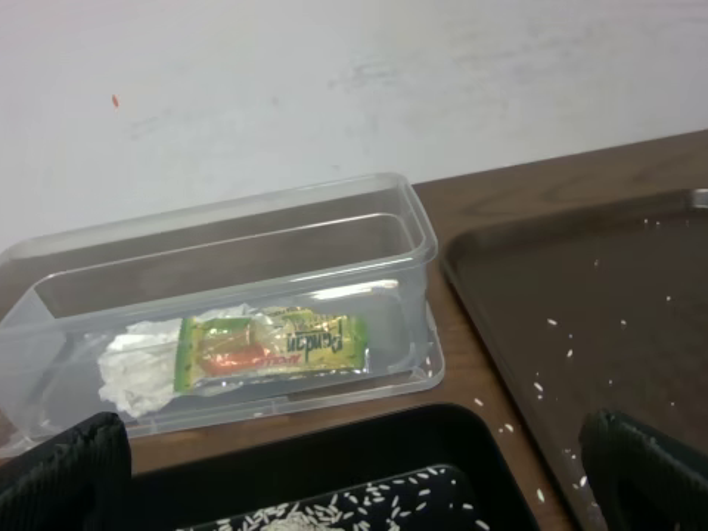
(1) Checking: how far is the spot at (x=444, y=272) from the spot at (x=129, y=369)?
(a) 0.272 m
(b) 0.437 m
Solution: a
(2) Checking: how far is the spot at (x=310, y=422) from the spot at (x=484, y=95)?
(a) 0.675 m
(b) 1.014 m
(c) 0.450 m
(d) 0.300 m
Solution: c
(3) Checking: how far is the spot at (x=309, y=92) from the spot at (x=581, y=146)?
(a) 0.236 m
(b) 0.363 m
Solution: b
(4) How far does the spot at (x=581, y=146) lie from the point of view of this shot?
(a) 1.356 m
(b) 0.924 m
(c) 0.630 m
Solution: c
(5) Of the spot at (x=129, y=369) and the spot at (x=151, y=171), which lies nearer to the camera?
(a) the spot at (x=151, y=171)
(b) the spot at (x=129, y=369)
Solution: b
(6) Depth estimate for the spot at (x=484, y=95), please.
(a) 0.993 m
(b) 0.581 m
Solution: b
